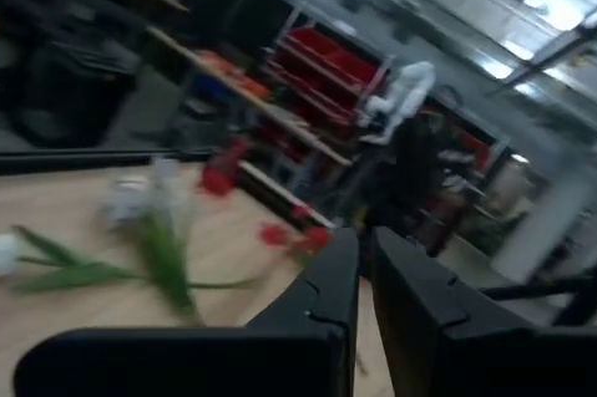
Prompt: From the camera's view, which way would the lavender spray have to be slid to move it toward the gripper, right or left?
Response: right

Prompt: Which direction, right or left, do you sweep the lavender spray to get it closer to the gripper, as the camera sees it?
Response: right

